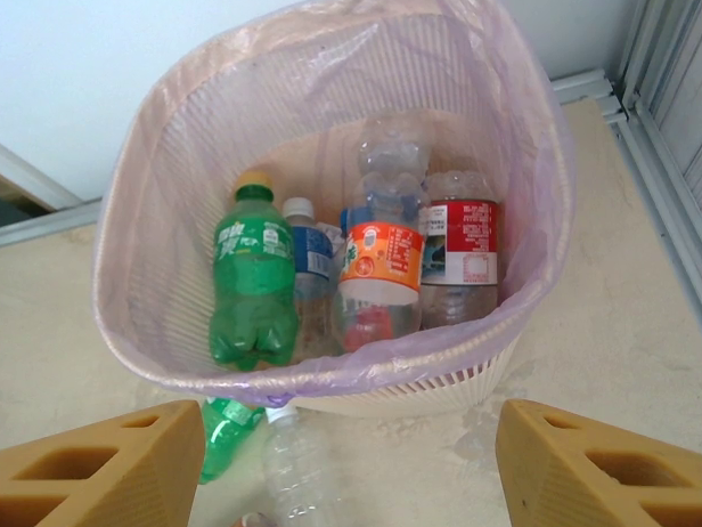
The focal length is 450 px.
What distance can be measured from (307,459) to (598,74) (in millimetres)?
600

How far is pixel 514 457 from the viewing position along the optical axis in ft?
0.283

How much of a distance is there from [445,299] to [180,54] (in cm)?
47.2

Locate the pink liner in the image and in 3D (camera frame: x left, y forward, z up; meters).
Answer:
(133, 216), at (0.136, 0.278, 0.030)

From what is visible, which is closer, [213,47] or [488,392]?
[213,47]

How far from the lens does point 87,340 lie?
61.7 centimetres

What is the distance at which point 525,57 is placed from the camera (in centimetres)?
22.2

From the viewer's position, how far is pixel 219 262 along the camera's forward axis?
0.324 m

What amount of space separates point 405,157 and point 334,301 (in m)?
0.123

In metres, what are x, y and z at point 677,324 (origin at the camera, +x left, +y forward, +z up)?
(-0.308, 0.424, -0.058)

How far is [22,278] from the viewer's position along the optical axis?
0.708m

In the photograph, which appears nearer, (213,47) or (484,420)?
(213,47)

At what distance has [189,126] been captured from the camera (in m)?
0.328

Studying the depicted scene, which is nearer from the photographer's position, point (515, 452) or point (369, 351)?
point (515, 452)

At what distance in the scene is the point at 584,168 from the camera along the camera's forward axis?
51.8 cm

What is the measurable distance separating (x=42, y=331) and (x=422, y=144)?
2.027 feet

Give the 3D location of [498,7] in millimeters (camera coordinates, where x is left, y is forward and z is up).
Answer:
(-79, 237, 137)

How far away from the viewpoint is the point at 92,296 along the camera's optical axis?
0.776ft
